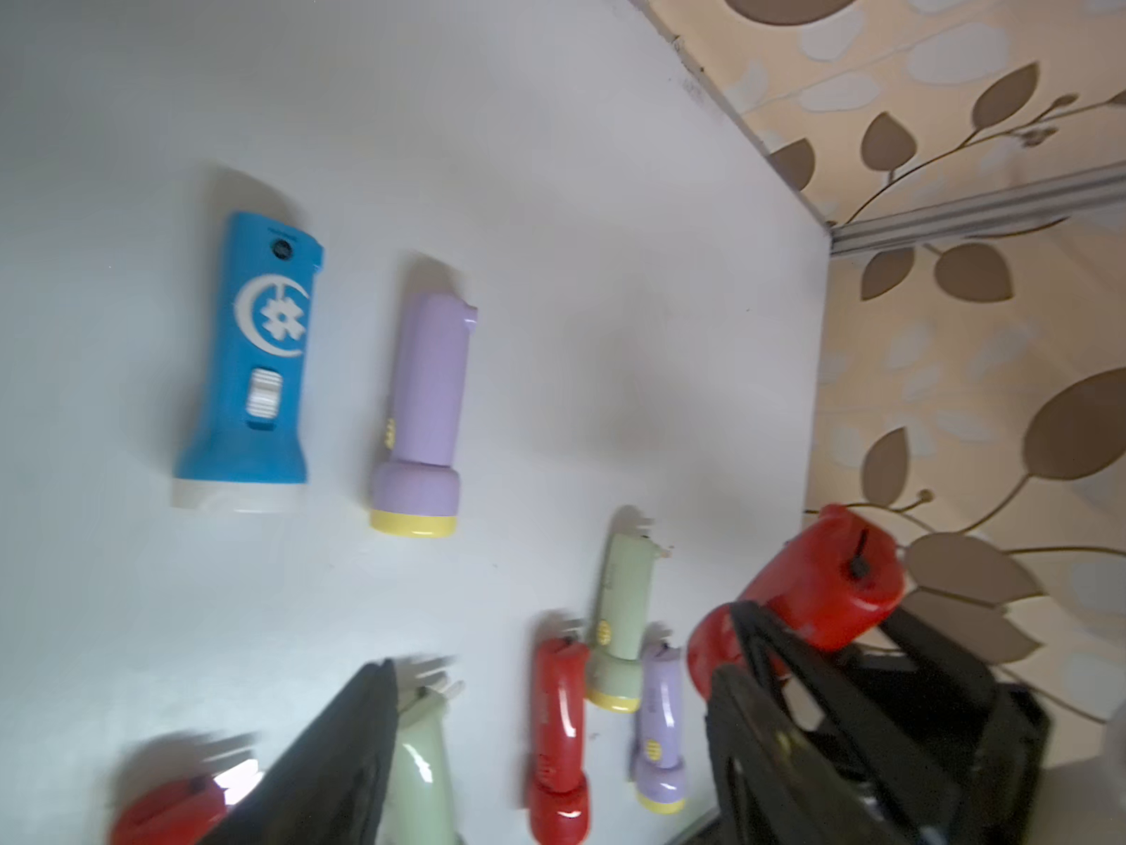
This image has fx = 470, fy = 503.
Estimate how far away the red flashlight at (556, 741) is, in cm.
33.2
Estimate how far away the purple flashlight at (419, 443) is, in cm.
22.6
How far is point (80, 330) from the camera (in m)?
0.18
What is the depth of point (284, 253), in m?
0.20
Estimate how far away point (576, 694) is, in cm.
32.8
